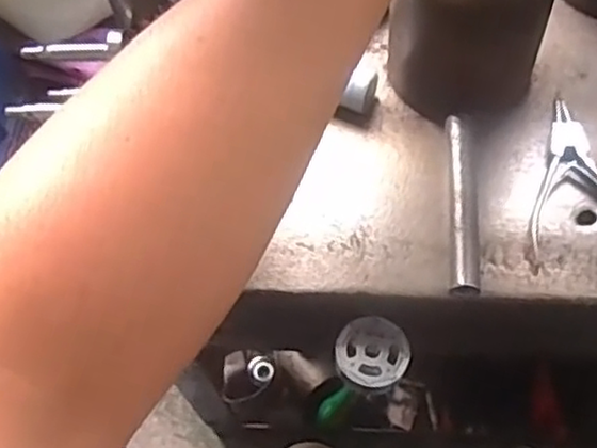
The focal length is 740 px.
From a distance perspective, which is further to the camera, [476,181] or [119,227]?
[476,181]

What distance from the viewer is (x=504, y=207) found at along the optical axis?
53.3cm

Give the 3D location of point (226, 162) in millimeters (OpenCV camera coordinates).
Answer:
(-25, -21, 257)

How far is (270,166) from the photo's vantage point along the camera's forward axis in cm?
27.3

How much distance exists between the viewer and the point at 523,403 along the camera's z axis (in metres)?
0.848

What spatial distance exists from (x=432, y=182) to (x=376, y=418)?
413 millimetres

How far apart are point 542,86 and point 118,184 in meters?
0.430

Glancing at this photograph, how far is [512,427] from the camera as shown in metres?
0.856

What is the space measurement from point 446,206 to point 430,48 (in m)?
0.115

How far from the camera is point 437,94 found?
1.842ft

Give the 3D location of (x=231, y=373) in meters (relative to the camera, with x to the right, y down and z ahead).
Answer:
(-0.081, 0.183, 0.911)

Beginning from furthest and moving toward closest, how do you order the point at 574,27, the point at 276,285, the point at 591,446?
the point at 591,446 → the point at 574,27 → the point at 276,285

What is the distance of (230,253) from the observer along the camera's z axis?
0.877ft

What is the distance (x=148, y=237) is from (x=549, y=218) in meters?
0.366

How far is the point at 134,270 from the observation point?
0.789 feet

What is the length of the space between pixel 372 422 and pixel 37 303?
2.291 ft

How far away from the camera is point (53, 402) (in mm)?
228

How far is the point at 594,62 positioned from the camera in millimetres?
593

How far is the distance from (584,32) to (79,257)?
512 mm

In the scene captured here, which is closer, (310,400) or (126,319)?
(126,319)

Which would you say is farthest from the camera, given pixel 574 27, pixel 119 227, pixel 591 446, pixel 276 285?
pixel 591 446

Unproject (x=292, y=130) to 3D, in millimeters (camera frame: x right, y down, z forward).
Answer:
(-2, -35, 280)
